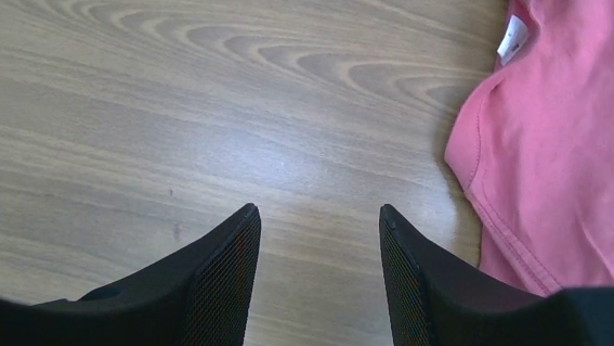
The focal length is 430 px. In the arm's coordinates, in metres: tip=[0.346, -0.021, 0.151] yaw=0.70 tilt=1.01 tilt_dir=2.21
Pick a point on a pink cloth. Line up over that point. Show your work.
Pink cloth: at (562, 151)
Spot straight below the gripper: (305, 216)
Gap right in the image ≈ 0.184 m
Gap up in the image ≈ 0.046 m
Image right, in the arm's axes = (cos(yaw), sin(yaw)) = (cos(0.70), sin(0.70)) = (0.765, 0.644)
Image up, in the arm's axes = (-sin(yaw), cos(yaw)) = (-0.644, 0.765)
Move = gap right * image right + gap up * image up = 0.184 * (0.765, 0.644) + 0.046 * (-0.644, 0.765) = (0.111, 0.154) m
New position = tip + move = (0.346, -0.021) + (0.111, 0.154) = (0.457, 0.133) m
Length of the move = sqrt(0.111^2 + 0.154^2) = 0.190 m
Lined up before moving (within 0.02 m)? 0.190 >= 0.02, so no
